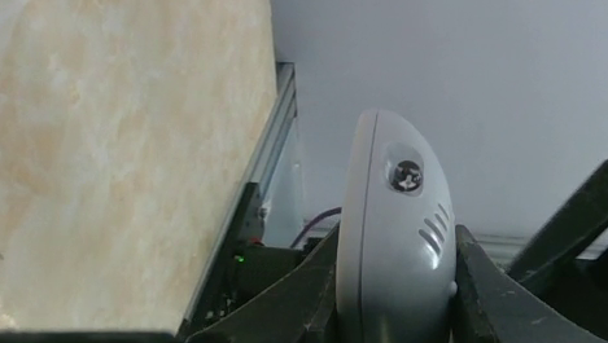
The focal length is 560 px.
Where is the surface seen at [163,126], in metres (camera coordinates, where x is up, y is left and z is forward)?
(0.029, 0.087, 0.378)

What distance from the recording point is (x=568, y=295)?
24.3 cm

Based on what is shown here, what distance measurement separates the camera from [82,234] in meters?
0.295

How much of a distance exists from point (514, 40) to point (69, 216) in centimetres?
53.8

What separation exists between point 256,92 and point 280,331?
1.693 ft

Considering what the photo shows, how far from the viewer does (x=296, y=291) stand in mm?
98

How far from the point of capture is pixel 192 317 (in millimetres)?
451

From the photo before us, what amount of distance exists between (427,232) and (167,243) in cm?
33.0

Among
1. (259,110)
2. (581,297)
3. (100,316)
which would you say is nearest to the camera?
(581,297)

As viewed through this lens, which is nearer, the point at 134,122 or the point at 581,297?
the point at 581,297

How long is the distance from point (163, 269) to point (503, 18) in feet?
1.534

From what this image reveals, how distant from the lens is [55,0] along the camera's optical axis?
0.843ft

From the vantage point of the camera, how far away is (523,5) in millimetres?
611

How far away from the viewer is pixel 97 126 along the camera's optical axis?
0.983 ft

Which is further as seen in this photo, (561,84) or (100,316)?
(561,84)

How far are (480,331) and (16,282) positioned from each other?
0.224 metres

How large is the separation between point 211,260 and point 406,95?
1.171 feet

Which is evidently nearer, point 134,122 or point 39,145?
point 39,145

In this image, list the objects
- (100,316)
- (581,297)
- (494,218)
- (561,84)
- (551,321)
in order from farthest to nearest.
(494,218), (561,84), (100,316), (581,297), (551,321)

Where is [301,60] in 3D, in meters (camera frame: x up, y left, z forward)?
(0.142, 0.000, 0.719)

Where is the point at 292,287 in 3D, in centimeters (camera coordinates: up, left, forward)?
(-2.0, 0.2, 10.1)

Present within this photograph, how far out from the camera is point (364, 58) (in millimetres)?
700

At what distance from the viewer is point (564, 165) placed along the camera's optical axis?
73.7cm
